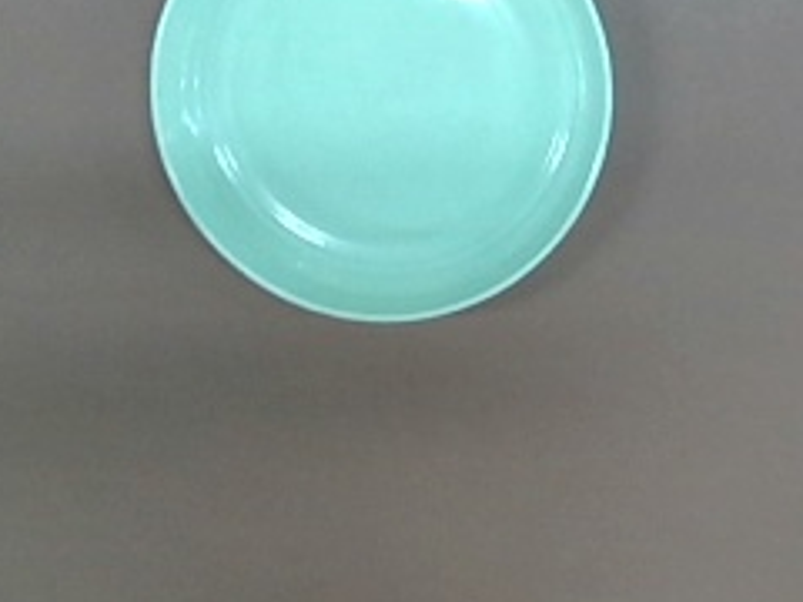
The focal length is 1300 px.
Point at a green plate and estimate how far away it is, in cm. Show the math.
Location: (383, 58)
Endpoints: (152, 90), (610, 90)
Size in pixels = 610 - 152 = 458 px
Physical size ≈ 19.8 cm
Depth = focal length × physical size / size in pixels = 1300 × 19.8 / 458 = 56.2 cm
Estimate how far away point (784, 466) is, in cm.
60.6
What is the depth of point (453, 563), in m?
0.616
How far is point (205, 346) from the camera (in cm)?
60.1
